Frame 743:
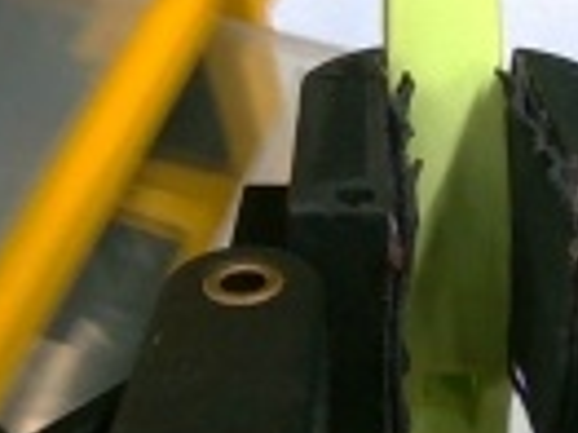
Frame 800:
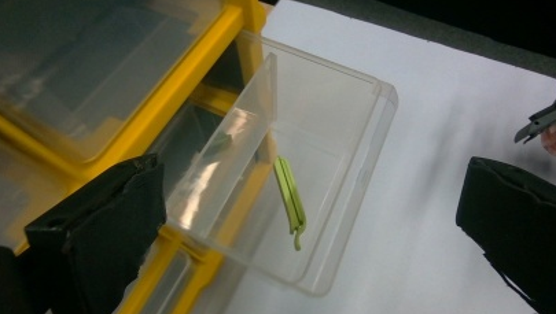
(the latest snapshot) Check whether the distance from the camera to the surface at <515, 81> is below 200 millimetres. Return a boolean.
False
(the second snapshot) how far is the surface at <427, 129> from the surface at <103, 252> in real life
393 millimetres.
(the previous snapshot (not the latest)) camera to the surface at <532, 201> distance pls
83 millimetres.
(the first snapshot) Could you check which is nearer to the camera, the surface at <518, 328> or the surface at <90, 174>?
The surface at <518, 328>.
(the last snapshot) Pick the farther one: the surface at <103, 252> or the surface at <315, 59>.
The surface at <315, 59>.
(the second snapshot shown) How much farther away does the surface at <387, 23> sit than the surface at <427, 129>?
859 millimetres.
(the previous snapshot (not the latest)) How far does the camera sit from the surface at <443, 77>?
90 millimetres.
